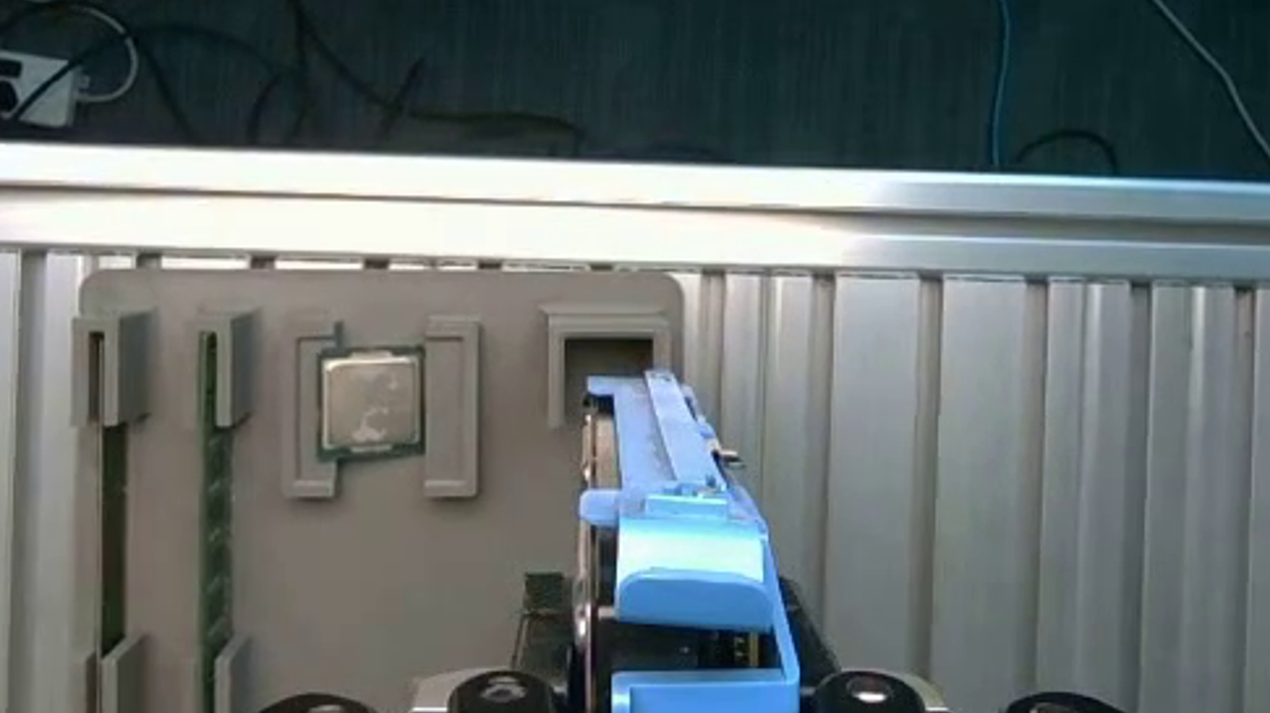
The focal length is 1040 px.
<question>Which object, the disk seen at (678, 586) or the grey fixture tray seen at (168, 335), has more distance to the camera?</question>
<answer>My answer is the grey fixture tray.</answer>
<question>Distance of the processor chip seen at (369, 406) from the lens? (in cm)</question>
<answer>The processor chip seen at (369, 406) sits about 34.9 centimetres away.</answer>
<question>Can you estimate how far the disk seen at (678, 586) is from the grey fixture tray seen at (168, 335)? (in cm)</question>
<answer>Straight line: 28.0 centimetres.</answer>
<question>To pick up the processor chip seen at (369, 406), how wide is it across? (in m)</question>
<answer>Close to 0.033 metres.</answer>
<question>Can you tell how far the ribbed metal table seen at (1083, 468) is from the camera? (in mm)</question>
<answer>Its depth is about 379 millimetres.</answer>
